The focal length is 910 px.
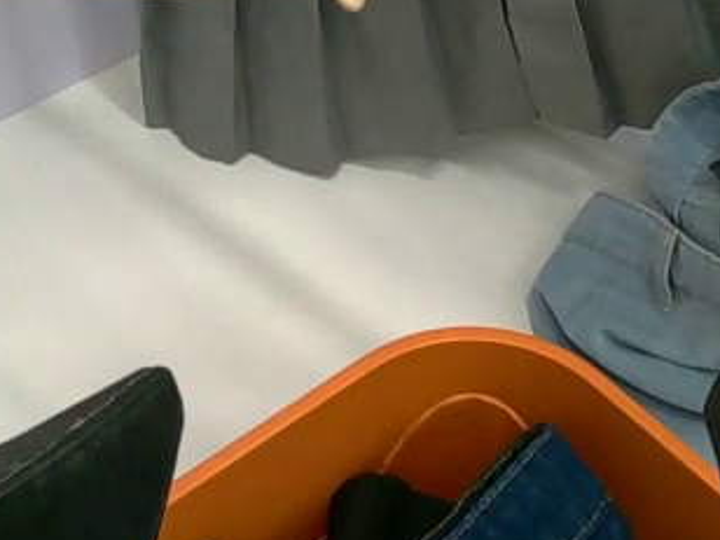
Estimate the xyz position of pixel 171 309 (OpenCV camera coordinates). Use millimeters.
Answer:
(-124, 27, 625)

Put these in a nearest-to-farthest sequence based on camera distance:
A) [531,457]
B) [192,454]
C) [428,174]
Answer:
[531,457] → [192,454] → [428,174]

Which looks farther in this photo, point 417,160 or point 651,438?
point 417,160

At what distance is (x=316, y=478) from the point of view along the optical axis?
41.2 centimetres

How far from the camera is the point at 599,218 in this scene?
60.7 centimetres

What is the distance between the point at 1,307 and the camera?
0.629 metres

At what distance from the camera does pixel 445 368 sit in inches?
16.15

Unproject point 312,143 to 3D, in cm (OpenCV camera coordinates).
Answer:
(-3.3, -9.2, 67.3)

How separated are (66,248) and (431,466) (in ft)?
1.107

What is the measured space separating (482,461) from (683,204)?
0.725ft

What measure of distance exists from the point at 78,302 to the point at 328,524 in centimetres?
27.4

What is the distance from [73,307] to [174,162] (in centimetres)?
14.9

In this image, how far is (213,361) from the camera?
59.7cm

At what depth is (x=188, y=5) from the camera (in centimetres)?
61.7

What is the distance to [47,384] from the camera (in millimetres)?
589

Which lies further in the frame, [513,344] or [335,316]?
[335,316]

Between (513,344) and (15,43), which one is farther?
(15,43)

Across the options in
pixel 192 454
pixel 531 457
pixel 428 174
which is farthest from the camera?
pixel 428 174

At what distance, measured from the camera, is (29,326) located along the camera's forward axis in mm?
618

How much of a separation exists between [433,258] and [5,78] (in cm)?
36.2

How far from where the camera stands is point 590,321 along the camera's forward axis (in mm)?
566

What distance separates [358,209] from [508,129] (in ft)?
0.411

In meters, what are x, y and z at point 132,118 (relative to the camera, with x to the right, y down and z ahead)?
(-0.180, -0.121, 0.752)
